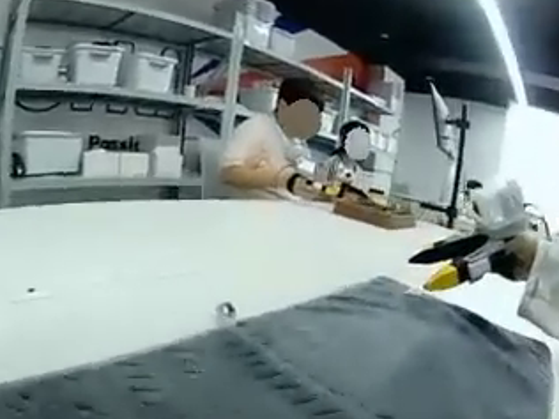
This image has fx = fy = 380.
Of the spot at pixel column 57, row 71 and the spot at pixel column 119, row 414, the one with the larger depth is the spot at pixel column 57, row 71.
The spot at pixel column 455, row 297 has a depth from the camera of 62.4 centimeters.
The distance between the camera and the spot at pixel column 324, row 243 comes out to 86.7 centimeters.
The spot at pixel column 119, row 414 and the spot at pixel column 130, row 168 sit about 243.6 centimeters from each other.
The camera sees the spot at pixel column 191, row 384 at a depth of 25.2 centimeters.
Looking through the camera, the spot at pixel column 130, row 168 is about 241.8 centimeters away.
The spot at pixel column 299, row 193 sits 160.8 centimeters from the camera.
